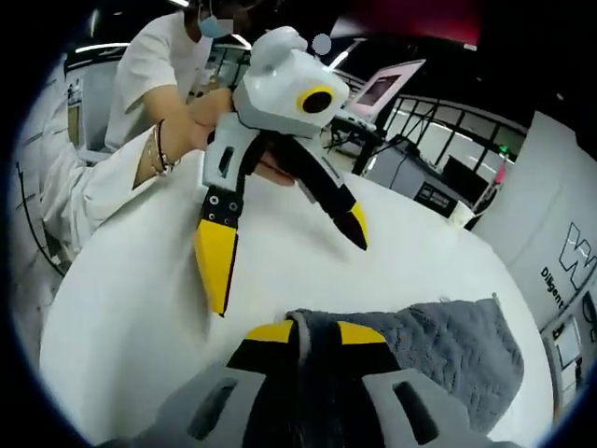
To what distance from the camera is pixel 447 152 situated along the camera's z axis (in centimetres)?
305.9

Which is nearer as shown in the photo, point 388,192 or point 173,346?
point 173,346

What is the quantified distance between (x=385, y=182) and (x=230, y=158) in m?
2.498

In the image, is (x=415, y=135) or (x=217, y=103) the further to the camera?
(x=415, y=135)

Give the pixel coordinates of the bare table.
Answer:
[131,316]

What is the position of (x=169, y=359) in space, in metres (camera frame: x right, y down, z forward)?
(-0.089, 0.081, 0.081)

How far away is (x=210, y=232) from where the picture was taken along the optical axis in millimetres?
96

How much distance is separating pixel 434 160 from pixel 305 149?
443.2 cm

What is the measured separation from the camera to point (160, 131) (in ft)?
0.471

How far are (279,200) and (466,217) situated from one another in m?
0.576

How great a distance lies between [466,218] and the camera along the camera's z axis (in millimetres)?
477

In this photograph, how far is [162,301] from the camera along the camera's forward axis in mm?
108

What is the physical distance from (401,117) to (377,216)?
19.551 ft

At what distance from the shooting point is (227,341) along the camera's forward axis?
0.363 ft

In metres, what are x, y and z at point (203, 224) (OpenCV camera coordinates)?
(-0.057, -0.004, 0.095)

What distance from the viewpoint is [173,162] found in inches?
6.83

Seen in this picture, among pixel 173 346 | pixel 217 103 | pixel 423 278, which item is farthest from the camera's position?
pixel 423 278

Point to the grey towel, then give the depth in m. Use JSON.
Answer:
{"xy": [448, 345], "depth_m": 0.133}

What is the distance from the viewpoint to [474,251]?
46.4 cm
